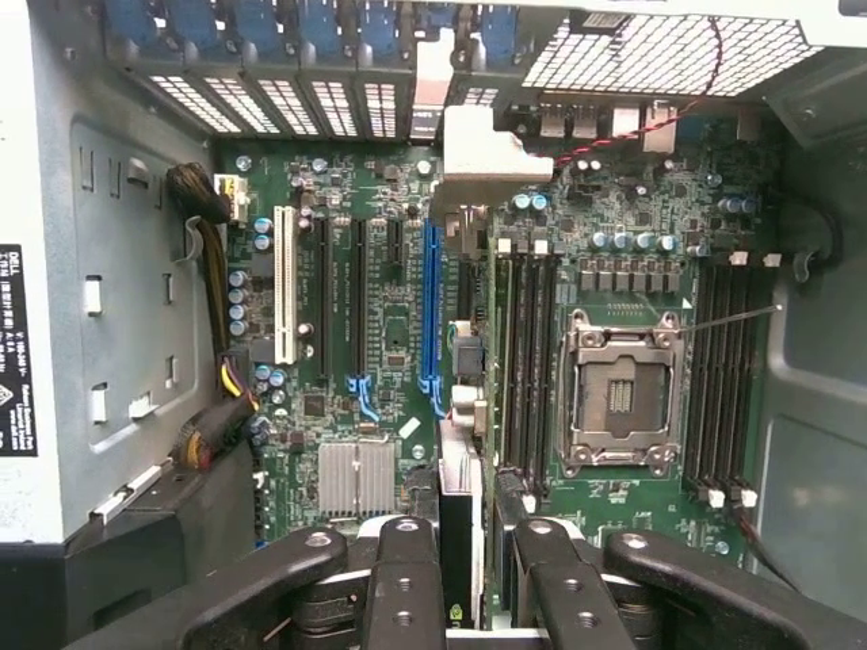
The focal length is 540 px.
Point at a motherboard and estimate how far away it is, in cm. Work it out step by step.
Pixel: (549, 341)
Edges: (233, 340), (763, 340)
Size in pixels = 763 - 233 = 530 px
Physical size ≈ 31.7 cm
Distance = focal length × physical size / size in pixels = 540 × 31.7 / 530 = 32.3 cm
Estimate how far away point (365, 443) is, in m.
0.310
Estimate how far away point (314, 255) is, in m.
0.297
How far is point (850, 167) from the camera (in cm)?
26.7
